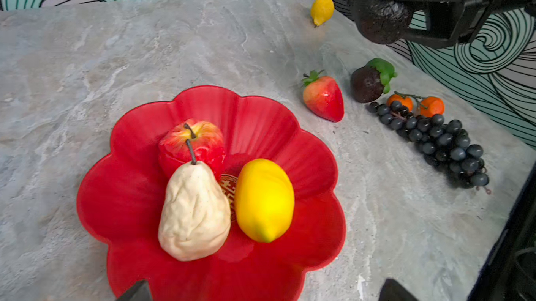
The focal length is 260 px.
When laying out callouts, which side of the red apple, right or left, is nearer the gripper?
right

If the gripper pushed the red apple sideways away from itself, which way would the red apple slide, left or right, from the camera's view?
left

